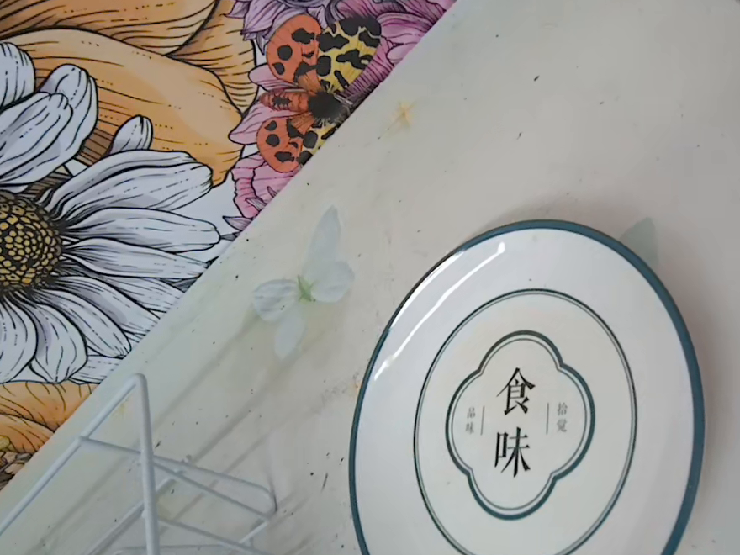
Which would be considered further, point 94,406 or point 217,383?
point 94,406

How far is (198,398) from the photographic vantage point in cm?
51.8

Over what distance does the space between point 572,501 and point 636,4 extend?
0.887 ft

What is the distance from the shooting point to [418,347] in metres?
0.331

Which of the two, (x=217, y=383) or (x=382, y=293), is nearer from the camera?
(x=382, y=293)

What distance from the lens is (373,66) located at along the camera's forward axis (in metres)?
0.508

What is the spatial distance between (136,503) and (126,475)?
1.43 inches

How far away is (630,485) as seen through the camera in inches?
8.74

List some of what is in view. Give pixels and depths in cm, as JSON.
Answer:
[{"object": "white butterfly", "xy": [306, 285], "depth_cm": 46.3}]

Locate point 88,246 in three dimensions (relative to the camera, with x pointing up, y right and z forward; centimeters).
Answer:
(2.3, -23.2, 57.9)

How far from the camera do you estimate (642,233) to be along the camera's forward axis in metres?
0.263

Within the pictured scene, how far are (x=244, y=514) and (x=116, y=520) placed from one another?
0.585ft

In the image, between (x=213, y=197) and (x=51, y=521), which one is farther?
(x=51, y=521)

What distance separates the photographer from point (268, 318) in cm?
48.3

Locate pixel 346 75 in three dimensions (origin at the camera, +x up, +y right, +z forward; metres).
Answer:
(0.159, -0.014, 0.511)

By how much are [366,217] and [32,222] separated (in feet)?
0.938

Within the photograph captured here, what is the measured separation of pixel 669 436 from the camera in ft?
0.695

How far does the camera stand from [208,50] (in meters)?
0.478
